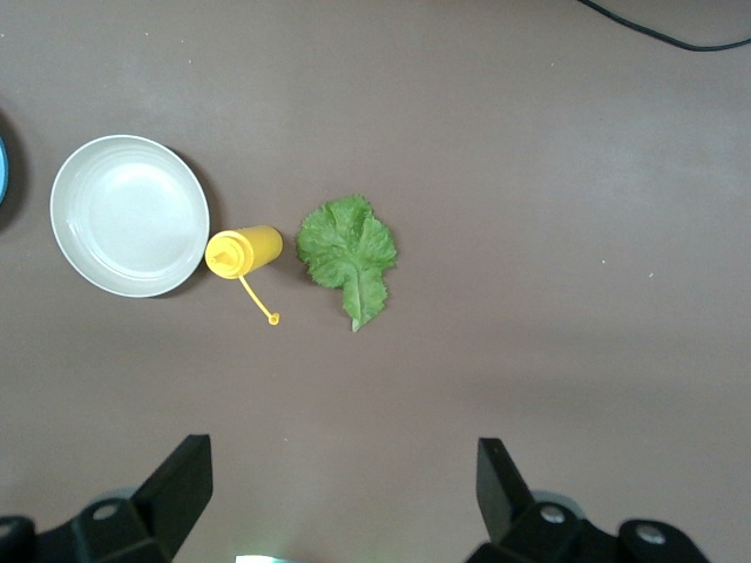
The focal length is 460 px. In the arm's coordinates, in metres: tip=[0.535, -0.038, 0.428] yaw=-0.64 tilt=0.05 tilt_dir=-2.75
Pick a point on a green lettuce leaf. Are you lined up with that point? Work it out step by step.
Green lettuce leaf: at (345, 246)
Spot straight below the gripper: (375, 278)
Offset right in the picture ≈ -0.037 m
Offset up in the picture ≈ 0.040 m
Picture right, in the arm's axes = (cos(yaw), sin(yaw)) = (cos(-0.64), sin(-0.64)) = (0.802, -0.597)
Picture up, in the arm's axes = (-sin(yaw), cos(yaw)) = (0.597, 0.802)
Move = offset right · picture right + offset up · picture up = -0.037 · (0.802, -0.597) + 0.040 · (0.597, 0.802) = (-0.006, 0.054) m
New position = tip + move = (0.535, -0.038) + (-0.006, 0.054) = (0.529, 0.016) m
Distance to move = √((-0.006)² + 0.054²) = 0.054 m
Lined up (within 0.02 m)? 0.054 ≥ 0.02, so no
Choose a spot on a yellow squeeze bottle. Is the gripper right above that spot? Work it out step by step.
Yellow squeeze bottle: at (236, 252)
Spot straight below the gripper: (375, 278)
Offset right in the picture ≈ -0.128 m
Offset up in the picture ≈ 0.047 m
Picture right, in the arm's axes = (cos(yaw), sin(yaw)) = (cos(-0.64), sin(-0.64)) = (0.802, -0.597)
Picture up, in the arm's axes = (-sin(yaw), cos(yaw)) = (0.597, 0.802)
Move = offset right · picture right + offset up · picture up = -0.128 · (0.802, -0.597) + 0.047 · (0.597, 0.802) = (-0.075, 0.114) m
New position = tip + move = (0.535, -0.038) + (-0.075, 0.114) = (0.460, 0.076) m
Distance to move = √((-0.075)² + 0.114²) = 0.136 m
Lined up (within 0.02 m)? 0.136 ≥ 0.02, so no
